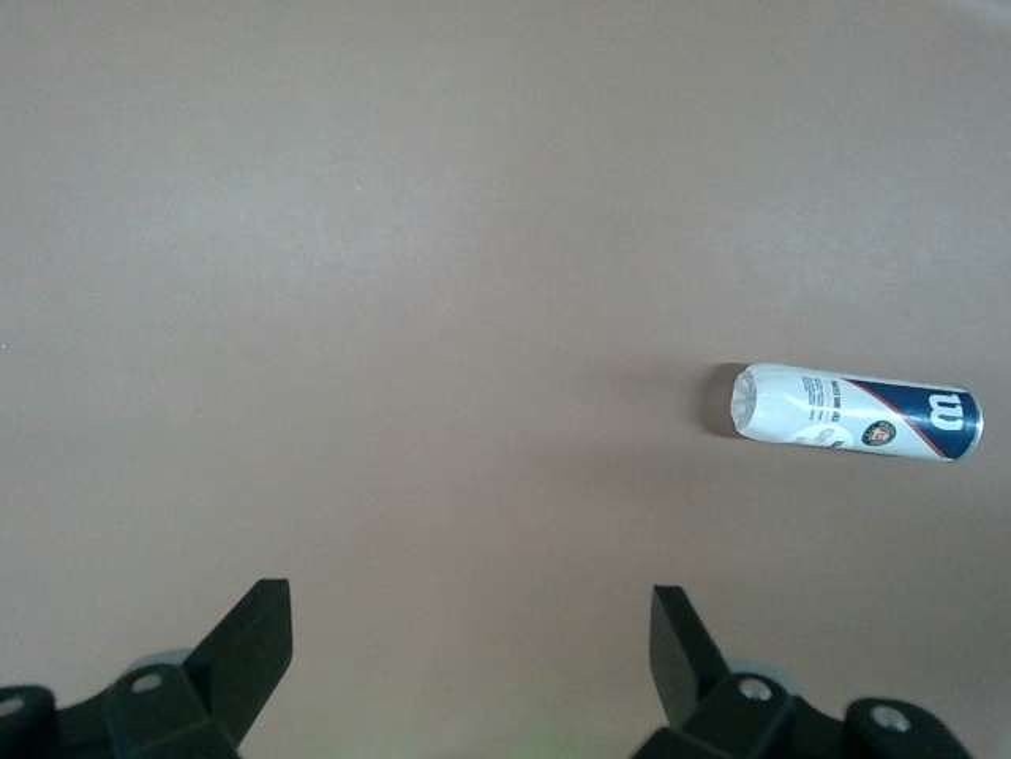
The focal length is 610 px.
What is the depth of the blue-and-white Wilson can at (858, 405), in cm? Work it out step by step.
Physical size ≈ 6.8 cm
Edge pixels: (853, 449), (862, 376)
Apparent size = √((862 - 853)² + (449 - 376)²) = 74 px
Distance = focal length · physical size / apparent size = 610 · 6.8 / 74 = 56.1 cm
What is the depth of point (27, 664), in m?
0.656
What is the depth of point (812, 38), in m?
0.574
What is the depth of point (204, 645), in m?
0.117
